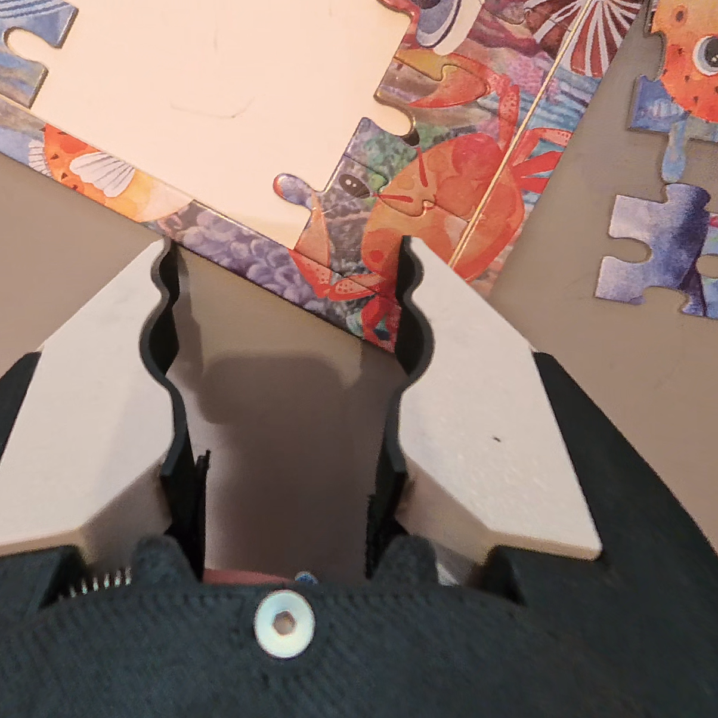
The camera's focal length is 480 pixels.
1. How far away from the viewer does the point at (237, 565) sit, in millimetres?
Close to 166 millimetres.
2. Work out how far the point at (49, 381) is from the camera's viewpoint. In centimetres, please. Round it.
Estimated at 8 centimetres.
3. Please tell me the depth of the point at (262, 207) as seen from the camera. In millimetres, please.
About 144 millimetres.
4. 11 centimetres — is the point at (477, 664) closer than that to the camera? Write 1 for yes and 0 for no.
1
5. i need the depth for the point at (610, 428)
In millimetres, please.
Estimated at 84 millimetres.
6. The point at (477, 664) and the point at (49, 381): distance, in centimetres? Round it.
7 centimetres or so.
